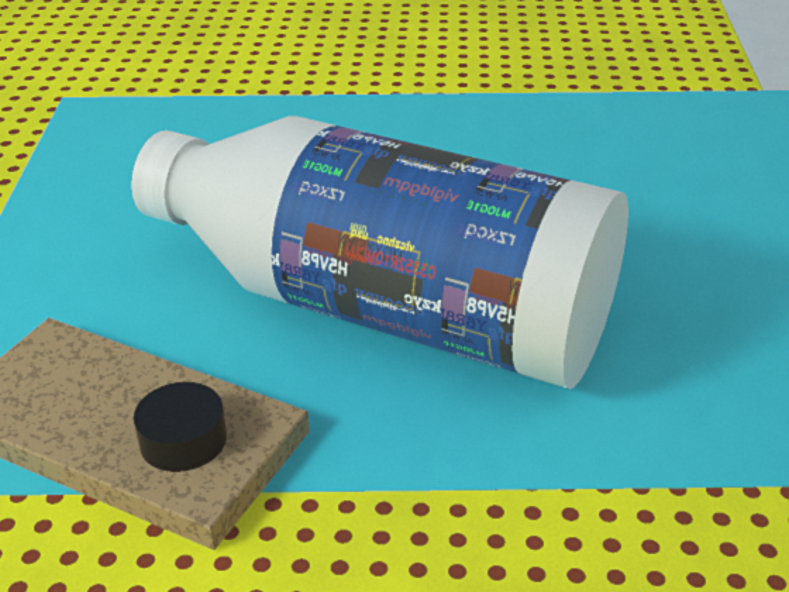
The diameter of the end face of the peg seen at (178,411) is 2.4 cm.
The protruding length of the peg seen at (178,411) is 1.1 cm.
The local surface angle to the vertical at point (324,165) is 68°.
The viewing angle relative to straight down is 52°.
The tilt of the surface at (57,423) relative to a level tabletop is 0°.
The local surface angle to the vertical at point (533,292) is 28°.
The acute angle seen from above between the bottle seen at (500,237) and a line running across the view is 26°.
